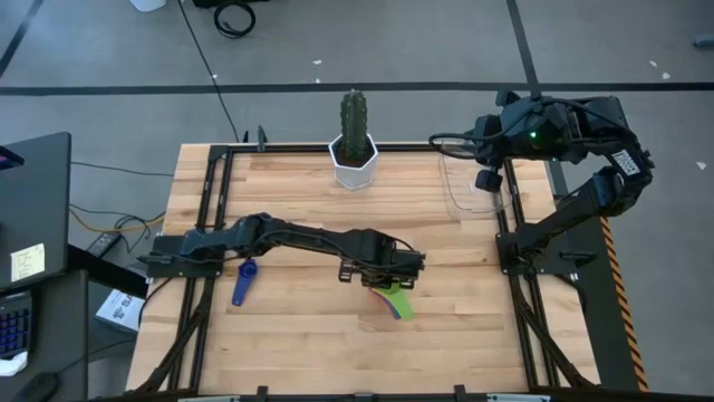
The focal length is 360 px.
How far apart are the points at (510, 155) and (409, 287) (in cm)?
37.6
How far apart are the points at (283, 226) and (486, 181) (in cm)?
38.8
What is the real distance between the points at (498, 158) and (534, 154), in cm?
7.4
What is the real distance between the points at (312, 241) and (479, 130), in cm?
36.4
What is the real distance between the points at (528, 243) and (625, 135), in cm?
44.7
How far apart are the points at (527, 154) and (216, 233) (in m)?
0.68
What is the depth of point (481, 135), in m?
0.57
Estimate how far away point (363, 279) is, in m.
0.86
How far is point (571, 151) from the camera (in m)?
0.54
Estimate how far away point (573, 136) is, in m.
0.50
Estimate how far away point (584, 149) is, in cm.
50.0
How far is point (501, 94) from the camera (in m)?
0.62
